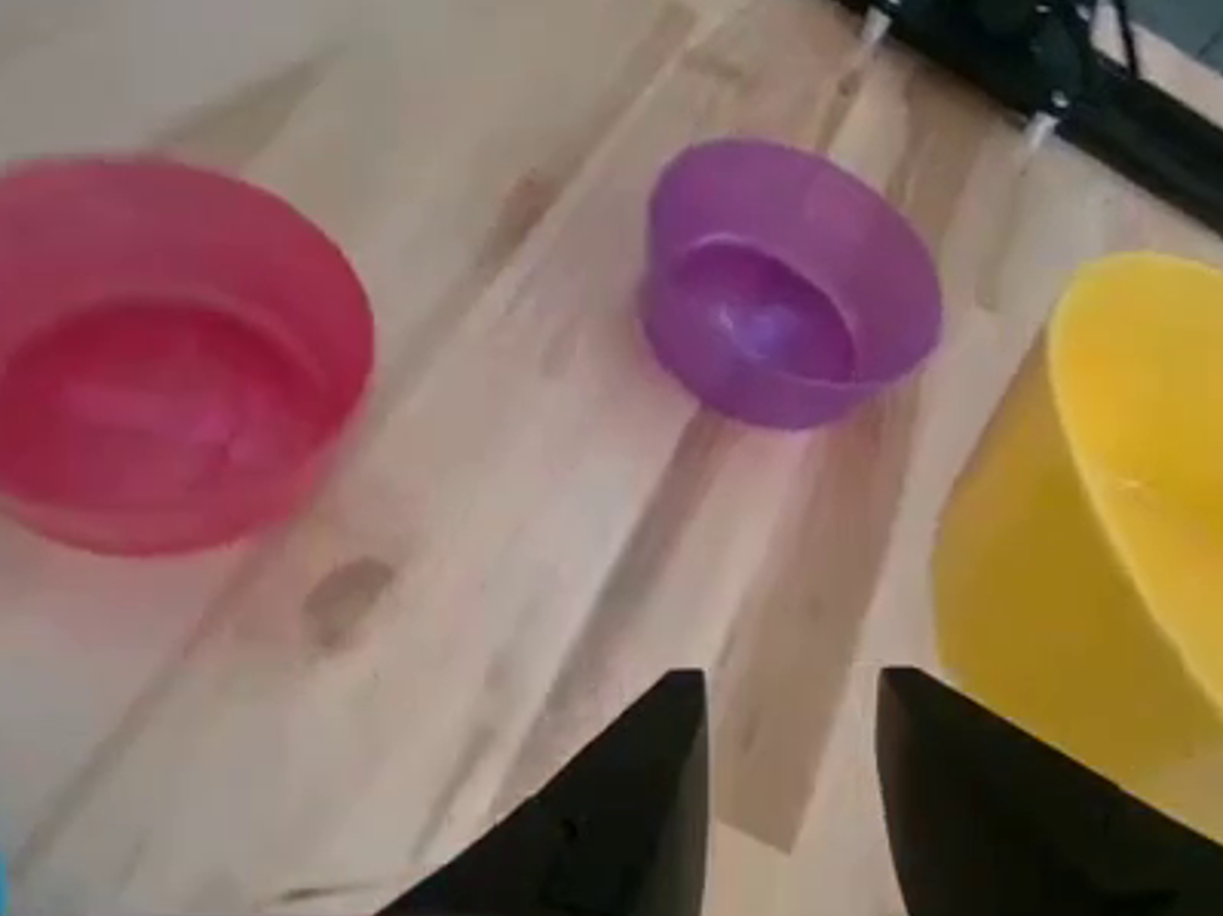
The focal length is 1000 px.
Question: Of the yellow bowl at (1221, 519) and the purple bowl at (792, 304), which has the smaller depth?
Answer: The yellow bowl.

